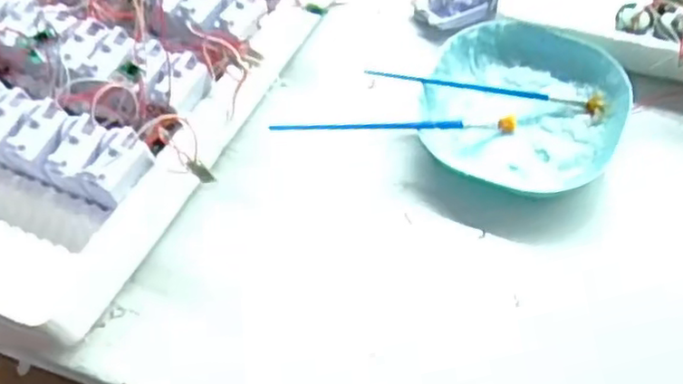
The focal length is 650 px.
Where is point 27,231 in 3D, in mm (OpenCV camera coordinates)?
(-179, 24, 397)

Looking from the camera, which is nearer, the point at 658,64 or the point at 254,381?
the point at 254,381

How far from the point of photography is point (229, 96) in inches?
17.08

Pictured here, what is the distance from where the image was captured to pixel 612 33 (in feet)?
1.483

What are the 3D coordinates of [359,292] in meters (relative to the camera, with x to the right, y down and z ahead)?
(0.011, 0.060, 0.383)

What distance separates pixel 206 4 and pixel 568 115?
25.3cm

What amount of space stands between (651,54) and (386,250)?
22.4 cm

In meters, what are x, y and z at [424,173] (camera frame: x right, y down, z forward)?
(0.055, -0.012, 0.424)

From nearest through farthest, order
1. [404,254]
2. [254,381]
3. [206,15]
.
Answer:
[254,381] < [404,254] < [206,15]

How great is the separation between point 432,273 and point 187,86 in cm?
18.7

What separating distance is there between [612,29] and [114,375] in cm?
39.3

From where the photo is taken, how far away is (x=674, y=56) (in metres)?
0.418

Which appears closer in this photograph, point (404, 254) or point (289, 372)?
point (289, 372)

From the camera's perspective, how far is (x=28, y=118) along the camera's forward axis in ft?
1.315

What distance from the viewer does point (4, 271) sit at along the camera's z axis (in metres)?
0.380

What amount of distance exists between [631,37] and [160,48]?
31.3 centimetres

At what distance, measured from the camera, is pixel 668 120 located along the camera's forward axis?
436 mm

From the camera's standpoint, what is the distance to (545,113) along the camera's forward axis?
1.454ft

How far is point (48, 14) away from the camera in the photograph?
455 millimetres

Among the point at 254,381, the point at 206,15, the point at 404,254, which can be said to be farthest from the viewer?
the point at 206,15

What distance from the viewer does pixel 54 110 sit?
403 mm

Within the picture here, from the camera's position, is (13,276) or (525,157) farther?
(525,157)

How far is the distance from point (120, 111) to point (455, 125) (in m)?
0.211
